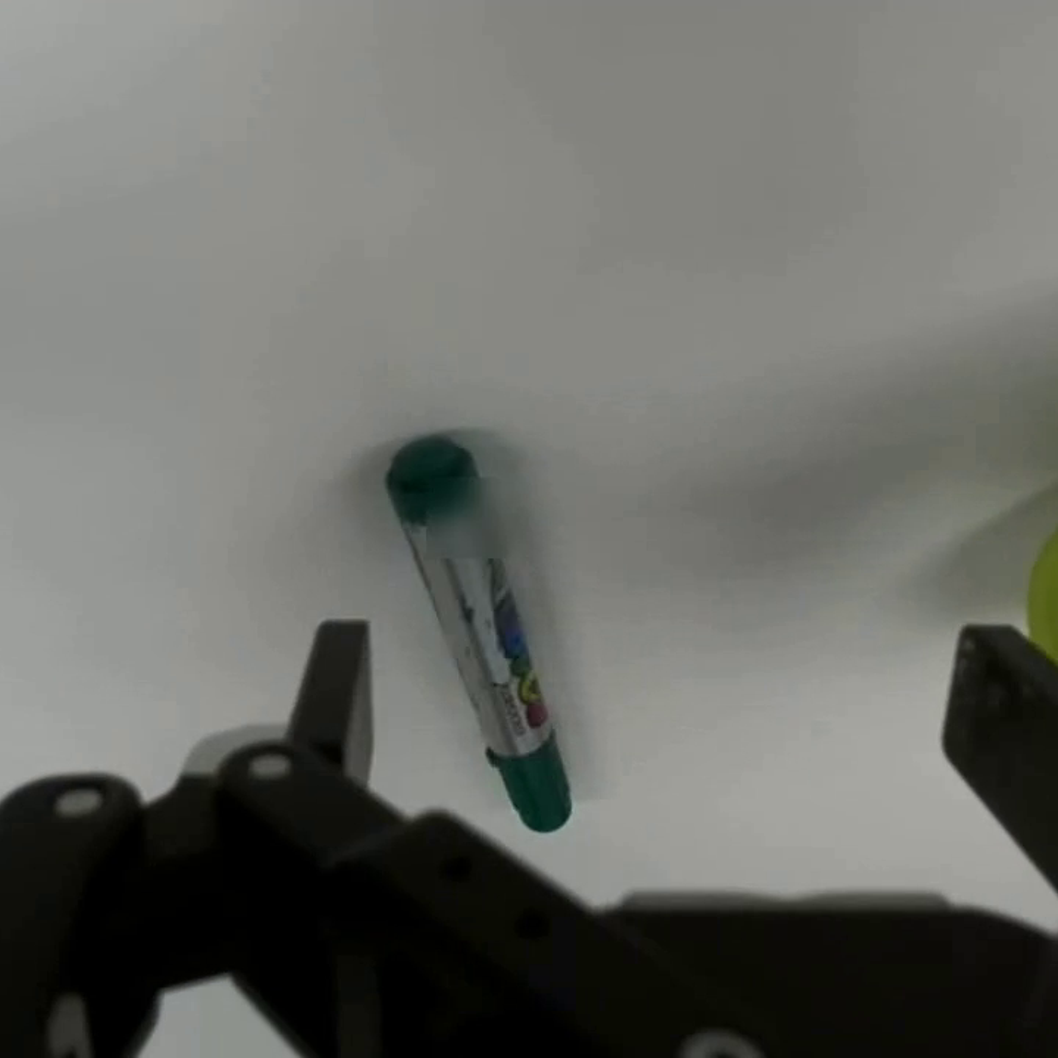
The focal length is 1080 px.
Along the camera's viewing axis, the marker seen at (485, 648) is 10 in out.
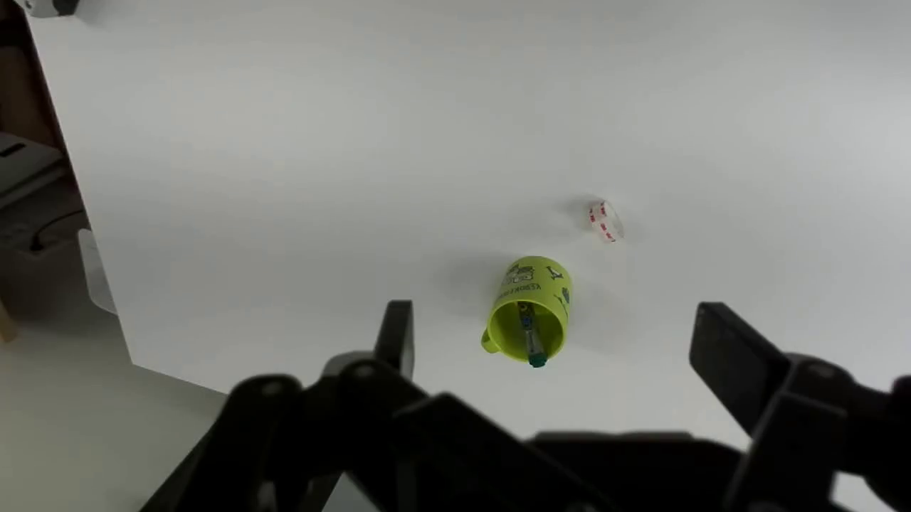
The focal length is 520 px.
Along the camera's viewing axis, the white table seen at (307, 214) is 27 in out.
